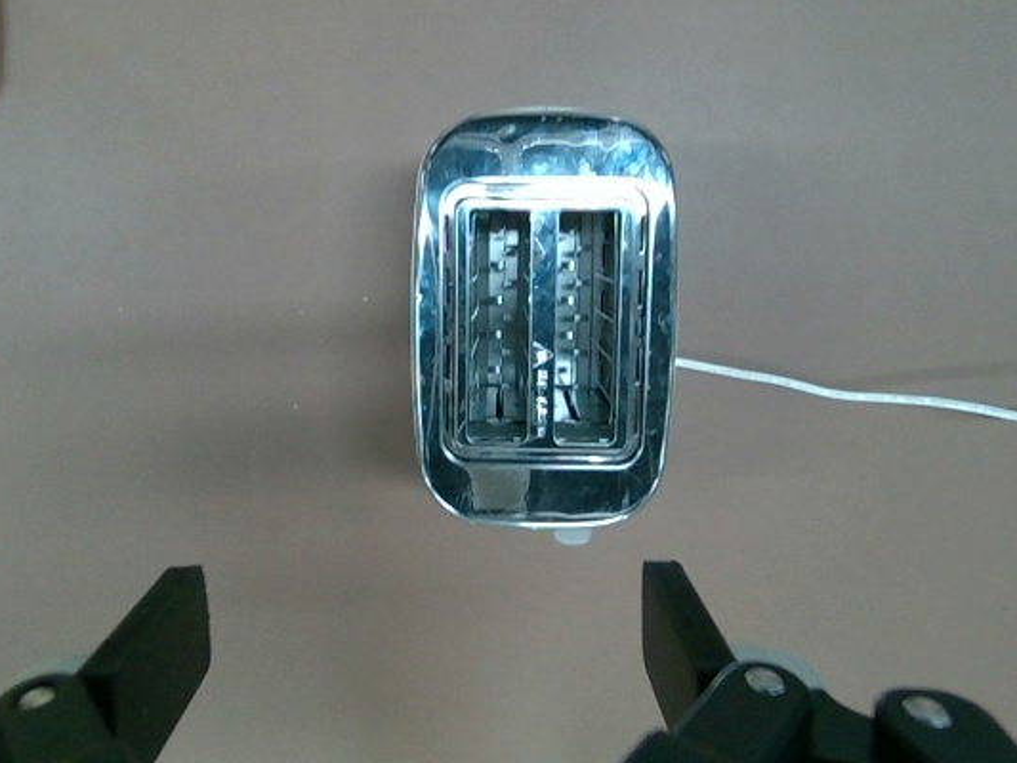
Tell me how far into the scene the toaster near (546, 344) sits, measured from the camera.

The toaster near (546, 344) appears at a camera distance of 0.430 meters.

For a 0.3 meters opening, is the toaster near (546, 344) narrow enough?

Yep.

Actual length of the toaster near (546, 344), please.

The length of the toaster near (546, 344) is about 0.245 meters.

